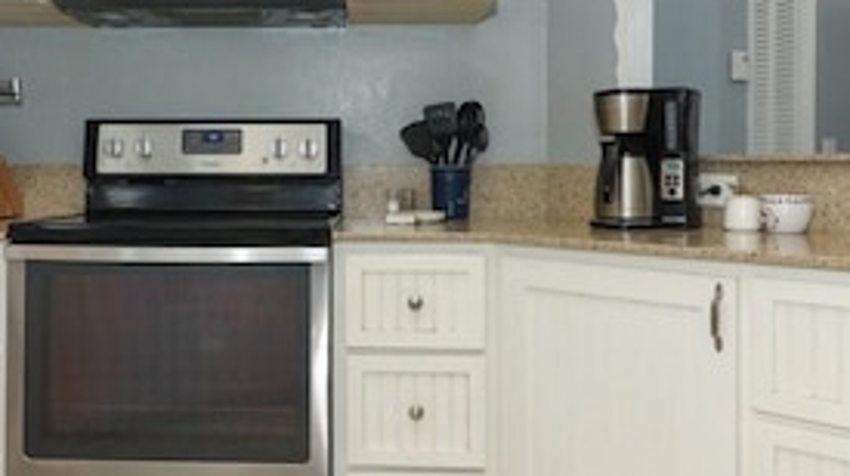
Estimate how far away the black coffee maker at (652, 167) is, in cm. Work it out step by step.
Endpoints: (645, 87), (645, 229)
Real size ~ 35.0 cm
Apparent size = 229 - 87 = 142 px
Focal length ~ 820 px
Depth = focal length * real size / apparent size = 820 * 35.0 / 142 = 202.1 cm
